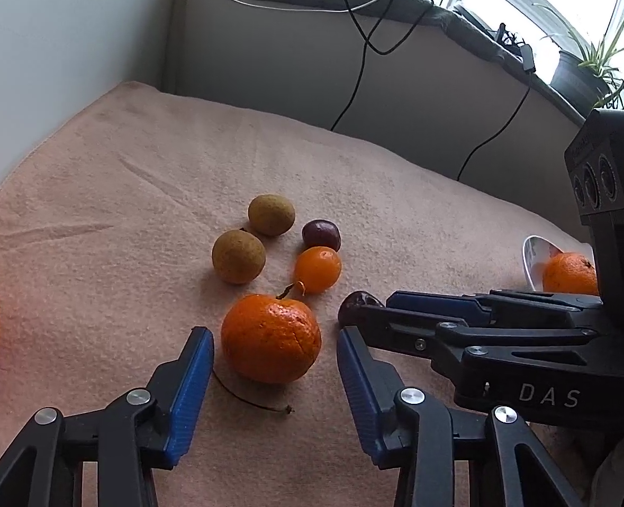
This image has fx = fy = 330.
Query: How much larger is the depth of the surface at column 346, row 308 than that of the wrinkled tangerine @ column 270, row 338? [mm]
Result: 47
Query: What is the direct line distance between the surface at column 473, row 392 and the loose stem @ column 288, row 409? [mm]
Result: 74
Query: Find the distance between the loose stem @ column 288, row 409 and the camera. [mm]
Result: 124
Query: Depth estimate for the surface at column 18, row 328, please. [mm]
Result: 98
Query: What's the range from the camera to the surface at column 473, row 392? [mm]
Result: 87
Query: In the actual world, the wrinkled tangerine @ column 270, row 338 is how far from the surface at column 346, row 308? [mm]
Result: 57
